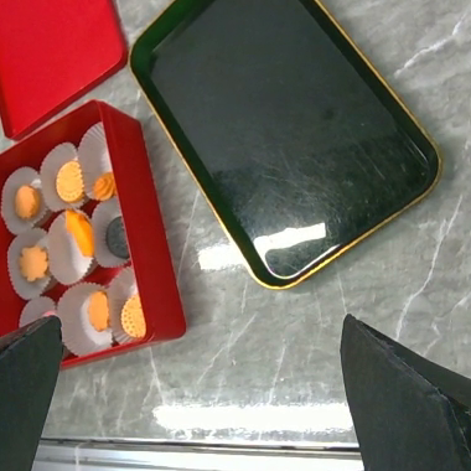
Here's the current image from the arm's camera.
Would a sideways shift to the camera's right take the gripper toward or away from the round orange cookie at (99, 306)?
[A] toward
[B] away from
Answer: [B]
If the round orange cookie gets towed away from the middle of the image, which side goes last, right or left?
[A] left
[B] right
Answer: [B]
